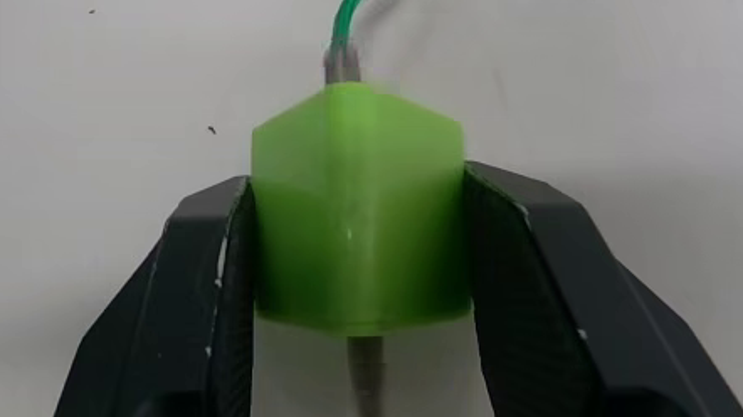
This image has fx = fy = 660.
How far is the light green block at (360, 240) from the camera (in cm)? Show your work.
Physical size ≈ 3.1 cm
Edges: (354, 82), (365, 334)
Size in pixels = √((365 - 354)² + (334 - 82)²) = 252 px
Distance = focal length × physical size / size in pixels = 660 × 3.1 / 252 = 8.1 cm
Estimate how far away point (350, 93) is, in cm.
8.4
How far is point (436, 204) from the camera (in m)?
0.09
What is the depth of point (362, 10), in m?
0.11
